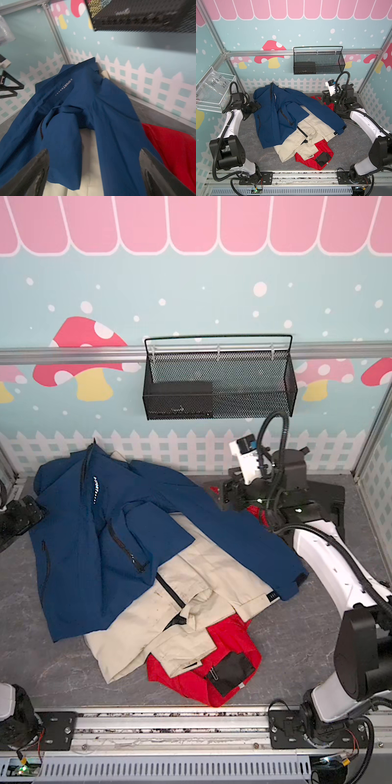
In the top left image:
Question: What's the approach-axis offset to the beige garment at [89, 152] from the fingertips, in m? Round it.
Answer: I'd say 0.14 m.

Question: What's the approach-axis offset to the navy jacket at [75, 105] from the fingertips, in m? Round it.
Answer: I'd say 0.25 m.

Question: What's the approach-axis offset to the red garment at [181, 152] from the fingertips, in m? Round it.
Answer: I'd say 0.13 m.

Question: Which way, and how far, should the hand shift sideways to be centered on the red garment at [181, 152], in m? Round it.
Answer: Close to 0.22 m to the right.

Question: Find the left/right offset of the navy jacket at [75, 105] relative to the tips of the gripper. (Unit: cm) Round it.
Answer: Roughly 7 cm to the left.

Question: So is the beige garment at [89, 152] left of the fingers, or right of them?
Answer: left

